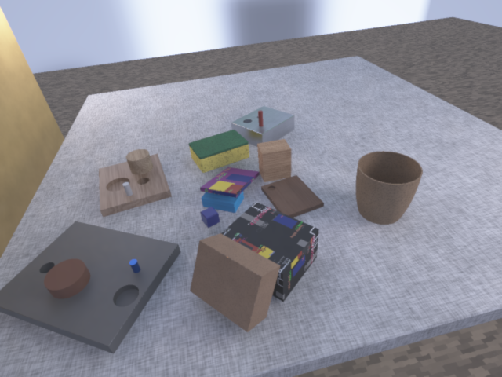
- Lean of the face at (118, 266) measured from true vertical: 90°
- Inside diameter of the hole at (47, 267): 19 mm
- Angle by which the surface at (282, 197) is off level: 0°
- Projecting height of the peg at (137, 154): 32 mm
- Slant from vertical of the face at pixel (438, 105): 90°
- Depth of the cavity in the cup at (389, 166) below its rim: 83 mm
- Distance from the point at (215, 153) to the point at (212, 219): 168 mm
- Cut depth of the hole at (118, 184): 9 mm
